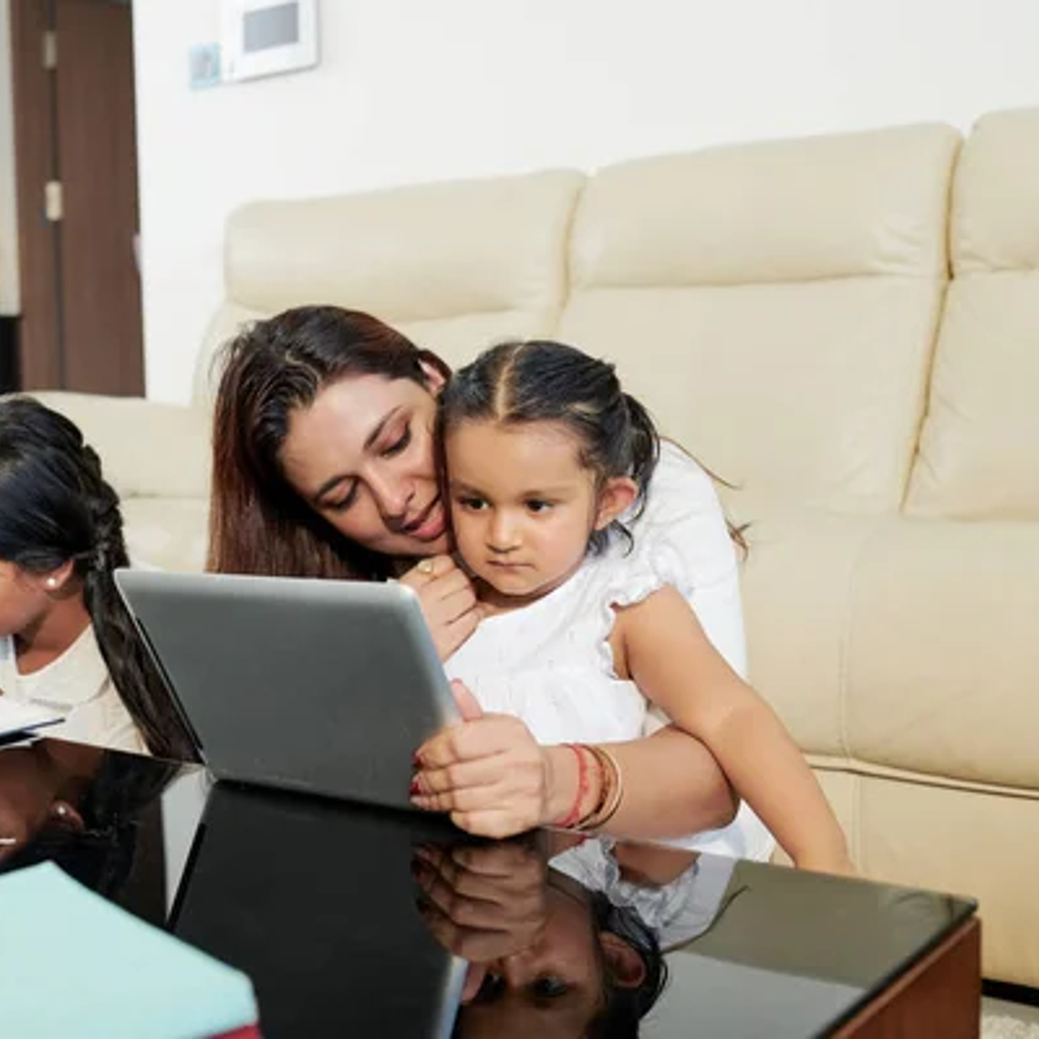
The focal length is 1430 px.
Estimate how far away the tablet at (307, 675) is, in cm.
80.5
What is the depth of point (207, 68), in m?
3.195
